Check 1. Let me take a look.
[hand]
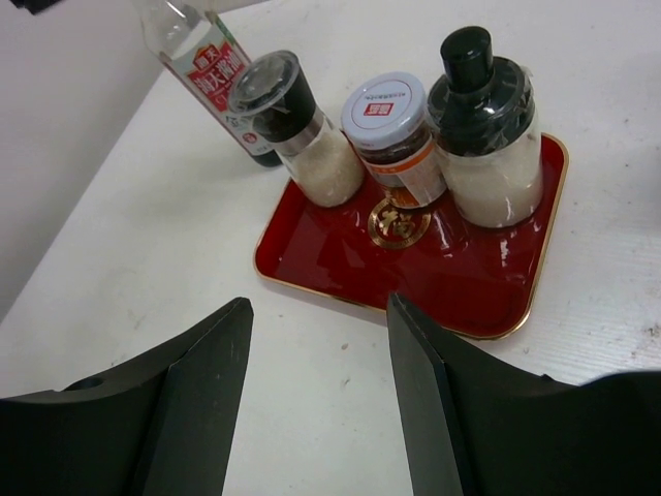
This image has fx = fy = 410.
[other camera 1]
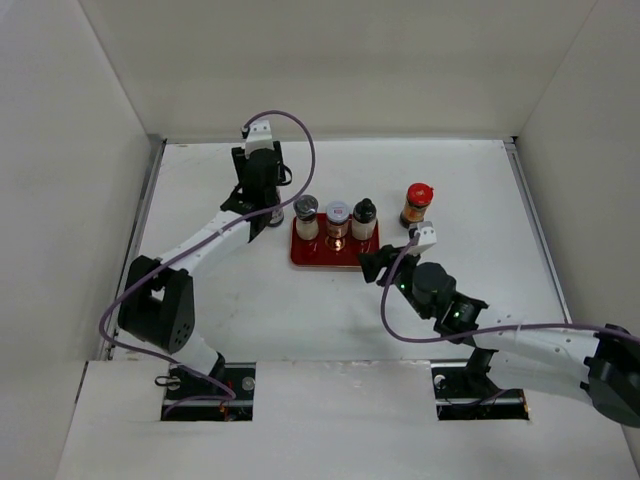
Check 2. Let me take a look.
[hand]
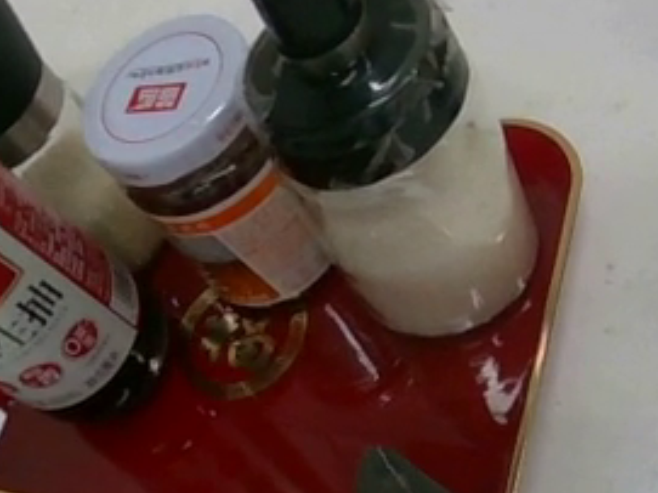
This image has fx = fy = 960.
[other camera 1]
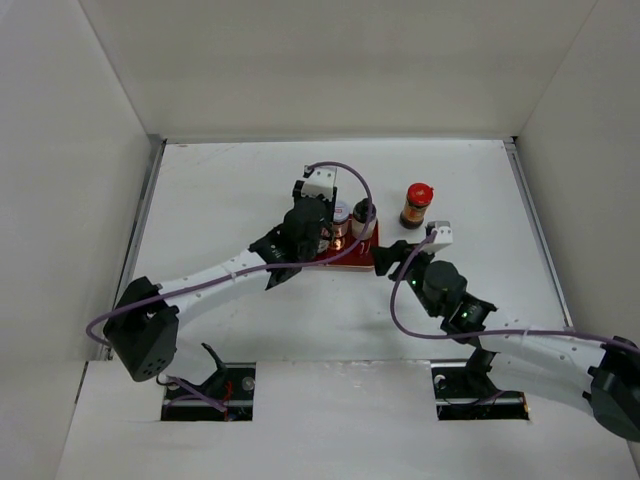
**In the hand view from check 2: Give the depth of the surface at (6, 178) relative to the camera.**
278mm

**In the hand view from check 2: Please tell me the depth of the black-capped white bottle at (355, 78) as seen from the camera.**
250mm

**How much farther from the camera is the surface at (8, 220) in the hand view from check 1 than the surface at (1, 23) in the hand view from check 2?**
303mm

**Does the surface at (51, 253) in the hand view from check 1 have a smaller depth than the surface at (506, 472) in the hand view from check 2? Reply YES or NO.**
NO

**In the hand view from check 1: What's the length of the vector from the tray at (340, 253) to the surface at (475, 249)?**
114mm

